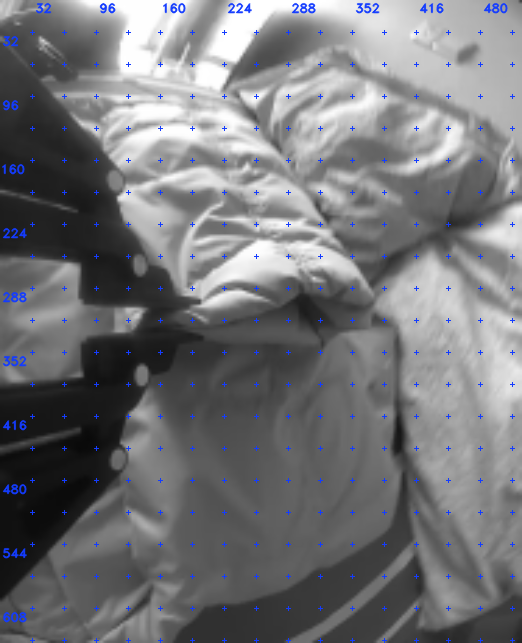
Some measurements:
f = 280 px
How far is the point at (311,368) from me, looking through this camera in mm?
170mm.
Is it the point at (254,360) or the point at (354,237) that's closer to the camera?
I'd say the point at (254,360).
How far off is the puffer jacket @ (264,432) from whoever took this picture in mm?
134mm from the camera.
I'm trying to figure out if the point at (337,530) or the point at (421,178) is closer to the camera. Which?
Should be the point at (337,530).
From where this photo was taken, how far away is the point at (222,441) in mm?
The camera is 122mm from the point at (222,441).
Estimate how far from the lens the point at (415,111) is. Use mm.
The camera is 277mm from the point at (415,111).
